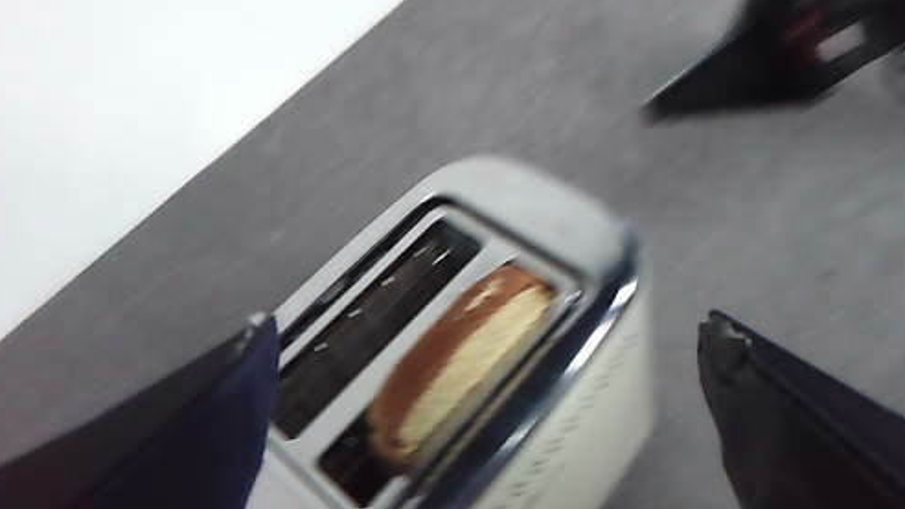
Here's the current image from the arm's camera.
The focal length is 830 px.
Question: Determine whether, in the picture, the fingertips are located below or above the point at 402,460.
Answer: above

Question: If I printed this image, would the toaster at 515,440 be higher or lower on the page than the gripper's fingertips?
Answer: lower

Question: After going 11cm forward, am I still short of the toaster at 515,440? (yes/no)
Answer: yes

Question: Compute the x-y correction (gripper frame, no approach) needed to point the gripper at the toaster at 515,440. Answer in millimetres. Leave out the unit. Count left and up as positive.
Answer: (-12, -174)

